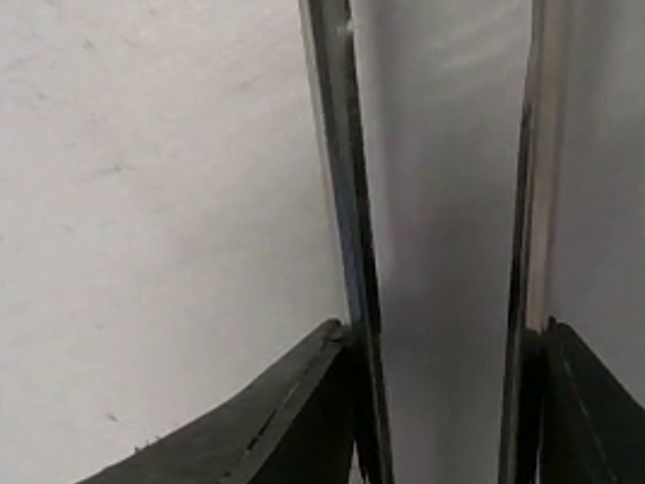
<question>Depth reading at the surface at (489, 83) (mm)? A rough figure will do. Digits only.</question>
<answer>133</answer>
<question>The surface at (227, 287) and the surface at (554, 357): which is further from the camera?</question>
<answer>surface at (227, 287)</answer>
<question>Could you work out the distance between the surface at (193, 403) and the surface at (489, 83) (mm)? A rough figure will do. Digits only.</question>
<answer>74</answer>
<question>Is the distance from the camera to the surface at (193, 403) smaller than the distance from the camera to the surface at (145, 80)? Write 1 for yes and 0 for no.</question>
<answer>0</answer>
